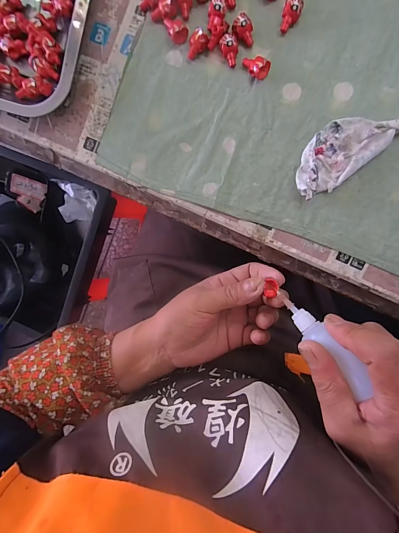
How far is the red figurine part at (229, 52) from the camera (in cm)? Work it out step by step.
Opposite edges: (226, 33), (232, 68)
Physical size ≈ 3.4 cm
Size in the image = √((232 - 226)² + (68 - 33)²) = 36 px
Focal length ≈ 290 px
Distance from the camera = focal length × physical size / size in the image = 290 × 3.4 / 36 = 27.4 cm
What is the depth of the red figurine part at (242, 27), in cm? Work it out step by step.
Opposite edges: (244, 12), (245, 47)
Physical size ≈ 3.3 cm
Size in the image = √((245 - 244)² + (47 - 12)²) = 35 px
Distance from the camera = focal length × physical size / size in the image = 290 × 3.3 / 35 = 27.3 cm
